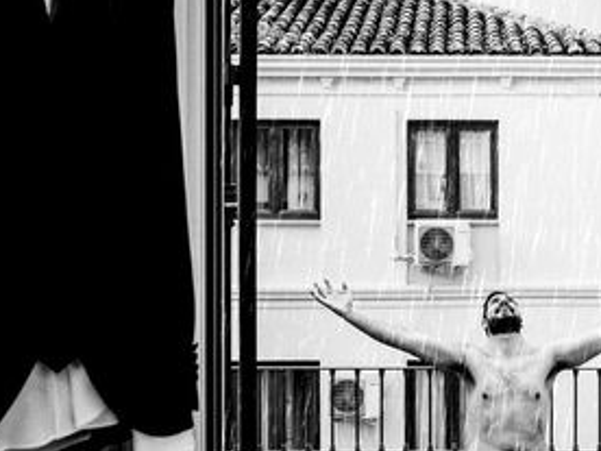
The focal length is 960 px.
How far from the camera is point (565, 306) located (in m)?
7.05

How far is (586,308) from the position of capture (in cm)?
700

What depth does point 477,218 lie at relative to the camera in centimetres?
686

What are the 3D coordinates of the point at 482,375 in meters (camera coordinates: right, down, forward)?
(0.77, 0.63, 4.07)

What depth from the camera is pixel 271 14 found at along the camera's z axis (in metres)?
6.94

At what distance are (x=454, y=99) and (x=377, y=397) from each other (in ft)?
7.06

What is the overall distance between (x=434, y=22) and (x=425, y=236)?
5.10 ft

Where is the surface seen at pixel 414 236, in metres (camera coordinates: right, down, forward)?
(0.82, 0.08, 6.88)

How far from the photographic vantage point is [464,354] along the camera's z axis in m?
4.08

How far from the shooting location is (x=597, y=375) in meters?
6.35

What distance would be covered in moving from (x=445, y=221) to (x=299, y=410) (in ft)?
5.40

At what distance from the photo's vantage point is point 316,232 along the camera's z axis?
279 inches

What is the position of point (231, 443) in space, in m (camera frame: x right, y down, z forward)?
(-0.13, 0.41, 1.92)

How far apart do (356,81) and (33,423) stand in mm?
5564

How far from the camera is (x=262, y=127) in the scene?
7070 mm

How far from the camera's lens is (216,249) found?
1836mm

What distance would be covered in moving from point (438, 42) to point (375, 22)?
0.54 metres
